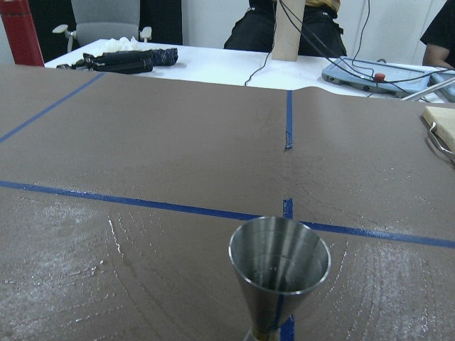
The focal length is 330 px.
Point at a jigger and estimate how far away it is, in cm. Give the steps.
Location: (280, 258)
Edges: (273, 217), (290, 315)
Size in the image = sqrt((290 - 273)**2 + (315 - 217)**2) = 99 px
Physical size ~ 4.8 cm
Distance from the camera = focal length * physical size / size in the image = 330 * 4.8 / 99 = 16.0 cm
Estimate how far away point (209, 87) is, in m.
0.67
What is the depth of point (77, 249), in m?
0.30
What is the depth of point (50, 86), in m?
0.65
